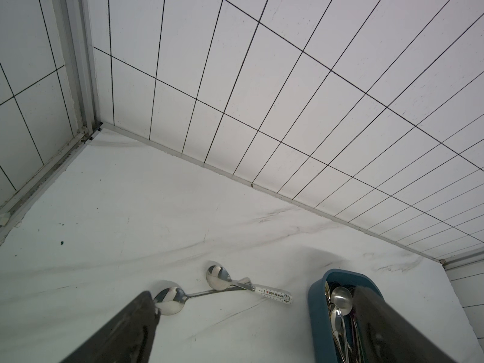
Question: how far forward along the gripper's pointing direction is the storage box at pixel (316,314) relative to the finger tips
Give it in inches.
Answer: approx. 6.7 in

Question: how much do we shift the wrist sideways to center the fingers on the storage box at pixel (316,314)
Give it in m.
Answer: right: 0.121 m

